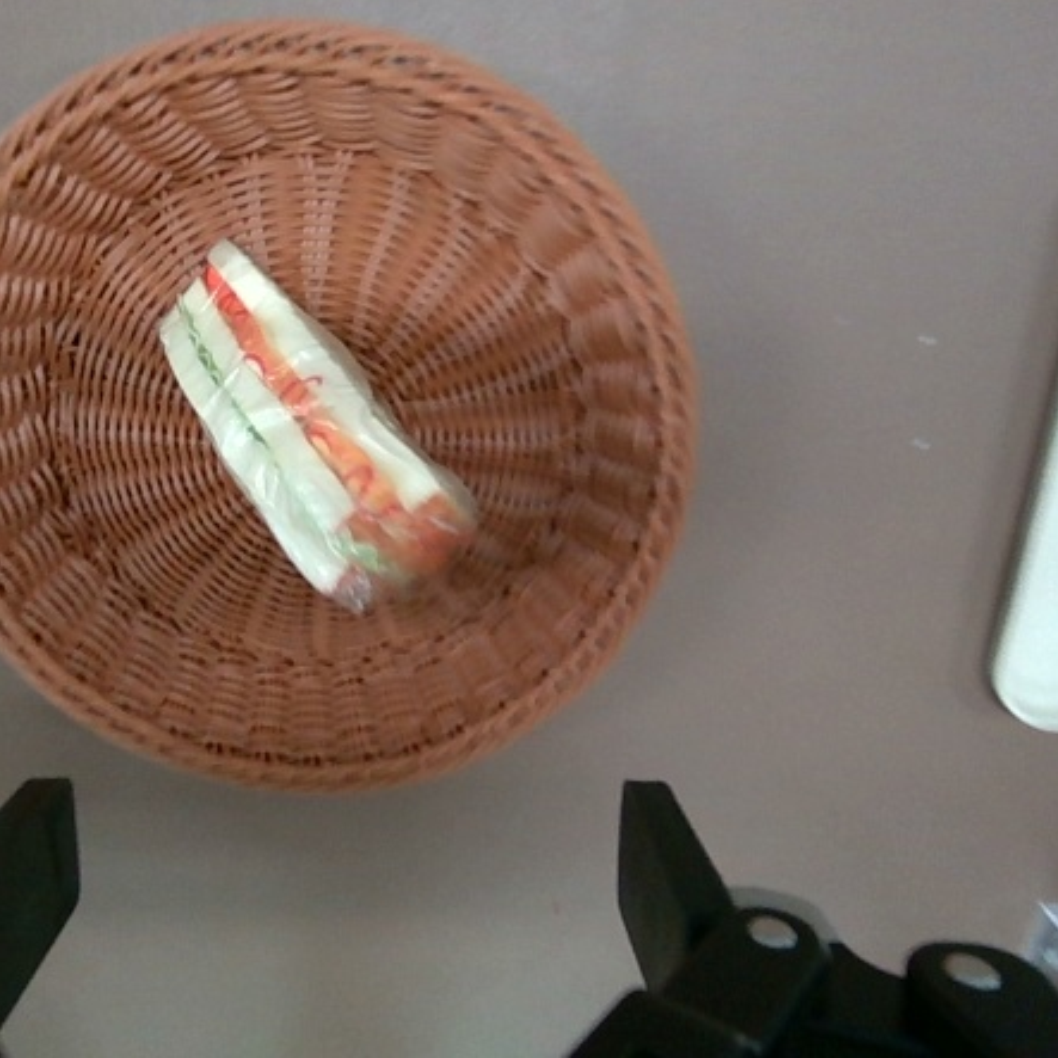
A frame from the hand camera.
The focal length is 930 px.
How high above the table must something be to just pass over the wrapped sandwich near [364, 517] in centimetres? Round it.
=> 13
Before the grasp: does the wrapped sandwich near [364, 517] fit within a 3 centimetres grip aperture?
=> no
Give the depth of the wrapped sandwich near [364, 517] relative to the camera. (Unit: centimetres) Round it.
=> 27
